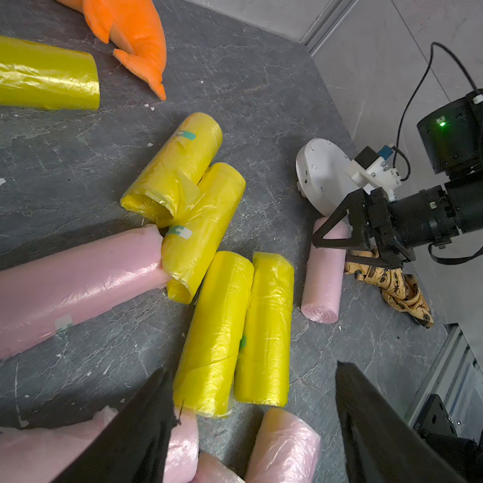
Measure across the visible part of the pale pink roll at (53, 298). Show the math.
Actual span ≈ 4.7 cm
Endpoints: (39, 259), (64, 328)
Apparent span = √((64 − 39)² + (328 − 259)²) = 73 px
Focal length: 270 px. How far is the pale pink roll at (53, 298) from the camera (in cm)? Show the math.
Distance = focal length × actual span / apparent span = 270 × 4.7 / 73 = 17.4 cm
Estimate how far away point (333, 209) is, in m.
0.398
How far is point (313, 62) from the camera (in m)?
0.662
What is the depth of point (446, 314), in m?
0.617
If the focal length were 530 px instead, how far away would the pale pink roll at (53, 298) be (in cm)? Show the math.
Distance = focal length × actual span / apparent span = 530 × 4.7 / 73 = 34.1 cm
